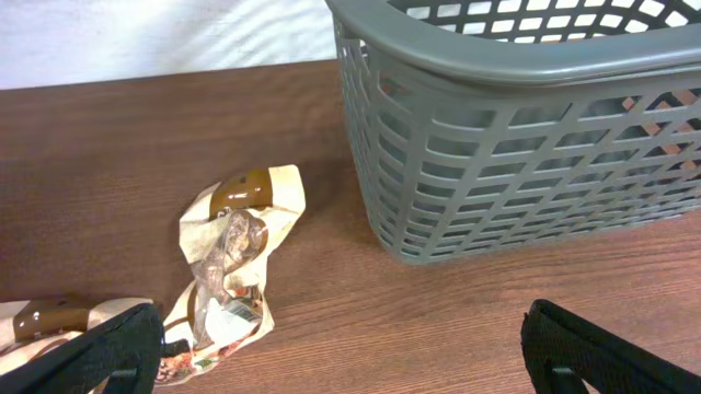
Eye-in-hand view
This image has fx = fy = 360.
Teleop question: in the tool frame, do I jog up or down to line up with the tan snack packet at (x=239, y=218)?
down
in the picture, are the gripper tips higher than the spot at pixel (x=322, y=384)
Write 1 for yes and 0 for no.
1
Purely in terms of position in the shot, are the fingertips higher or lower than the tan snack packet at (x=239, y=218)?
lower
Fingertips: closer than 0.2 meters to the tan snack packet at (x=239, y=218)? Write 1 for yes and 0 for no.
0
